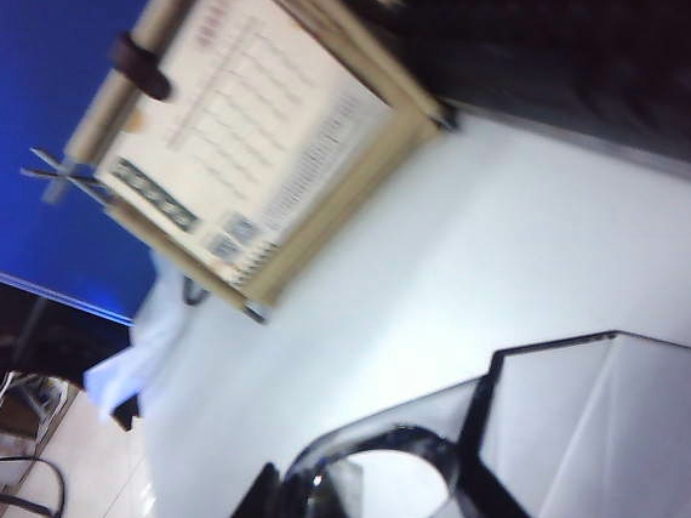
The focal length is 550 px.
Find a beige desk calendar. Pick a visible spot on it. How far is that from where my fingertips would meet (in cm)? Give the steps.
Where the fingertips would meet: at (294, 473), depth ≈ 9.6 cm
Beige desk calendar: at (289, 114), depth ≈ 31.0 cm
Ahead = object depth − fingertip depth = 31.0 − 9.6 = 21.4 cm
Right of the fingertips ≈ -2.3 cm
Down from the fingertips ≈ -11.8 cm
Total distance = √(ahead² + right² + down²) = √(21.4² + (-2.3)² + (-11.8)²) = 24.5 cm
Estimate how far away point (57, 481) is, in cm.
310.2
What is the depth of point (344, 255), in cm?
34.3
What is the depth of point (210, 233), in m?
0.358
